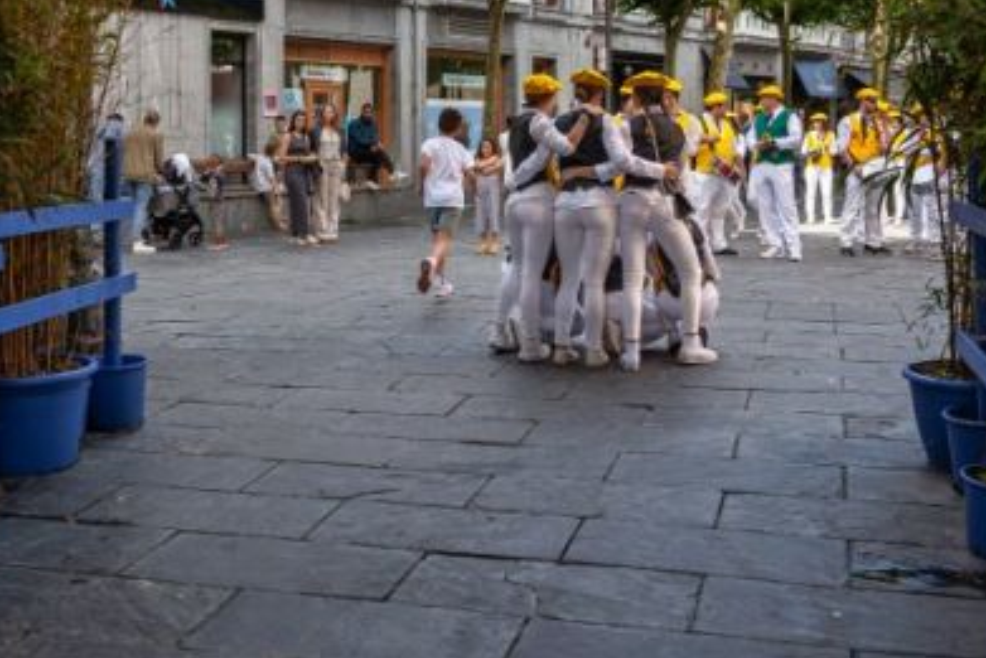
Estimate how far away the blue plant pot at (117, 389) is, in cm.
621.5
